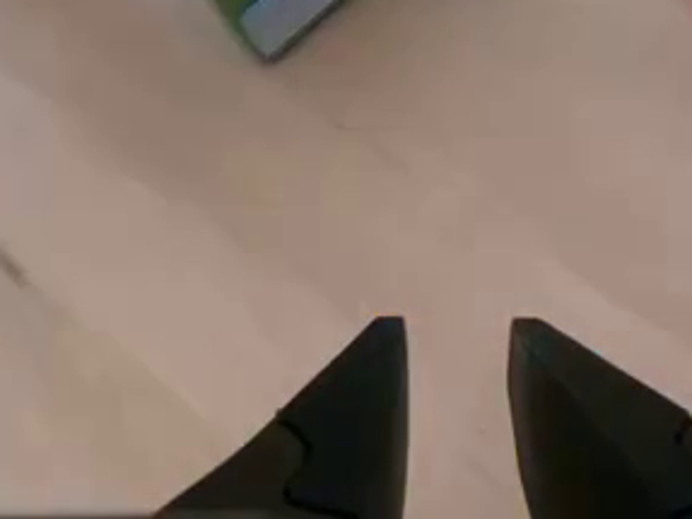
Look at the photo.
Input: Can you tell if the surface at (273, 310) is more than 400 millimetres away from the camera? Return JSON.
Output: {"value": false}
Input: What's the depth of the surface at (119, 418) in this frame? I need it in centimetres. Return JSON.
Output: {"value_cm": 23.9}
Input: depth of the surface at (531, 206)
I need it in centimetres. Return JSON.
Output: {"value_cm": 22.3}
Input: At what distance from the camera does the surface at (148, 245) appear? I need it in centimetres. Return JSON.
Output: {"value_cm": 25.3}
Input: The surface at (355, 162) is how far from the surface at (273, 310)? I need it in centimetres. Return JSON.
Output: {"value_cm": 5.1}
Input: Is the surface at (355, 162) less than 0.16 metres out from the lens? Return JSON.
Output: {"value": false}
